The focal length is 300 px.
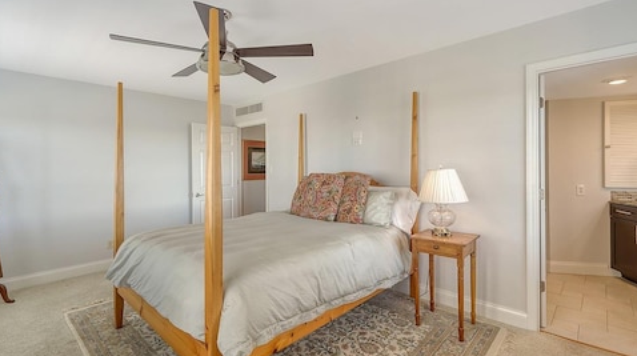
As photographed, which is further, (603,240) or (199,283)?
(603,240)

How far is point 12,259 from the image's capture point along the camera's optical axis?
3.33 metres

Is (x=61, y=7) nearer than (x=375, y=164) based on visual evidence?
Yes

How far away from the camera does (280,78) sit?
3820 mm

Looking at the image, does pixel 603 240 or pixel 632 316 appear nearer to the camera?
pixel 632 316

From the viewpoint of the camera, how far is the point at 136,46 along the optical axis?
2692 millimetres

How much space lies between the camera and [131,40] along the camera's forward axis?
5.72 feet

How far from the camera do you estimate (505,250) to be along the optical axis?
8.57 feet

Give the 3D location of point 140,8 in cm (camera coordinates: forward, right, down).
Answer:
(208, -127, -120)

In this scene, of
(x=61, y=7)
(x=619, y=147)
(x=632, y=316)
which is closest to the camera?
(x=61, y=7)

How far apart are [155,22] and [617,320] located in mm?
4520

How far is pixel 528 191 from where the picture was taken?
246 centimetres

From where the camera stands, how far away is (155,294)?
183 cm

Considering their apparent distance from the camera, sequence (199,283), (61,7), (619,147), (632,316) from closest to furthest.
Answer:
(199,283), (61,7), (632,316), (619,147)

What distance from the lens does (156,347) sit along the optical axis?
7.27 feet

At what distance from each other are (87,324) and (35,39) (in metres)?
2.50

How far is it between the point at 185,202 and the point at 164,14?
322cm

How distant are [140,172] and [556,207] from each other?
5.67 m

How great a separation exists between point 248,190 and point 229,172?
0.85 meters

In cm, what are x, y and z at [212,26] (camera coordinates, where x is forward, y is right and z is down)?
(147, -53, -76)

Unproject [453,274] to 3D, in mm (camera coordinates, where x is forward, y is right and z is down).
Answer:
(2899, 1277, 908)

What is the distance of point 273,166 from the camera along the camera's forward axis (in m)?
4.67

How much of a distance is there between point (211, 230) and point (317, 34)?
1.92 meters
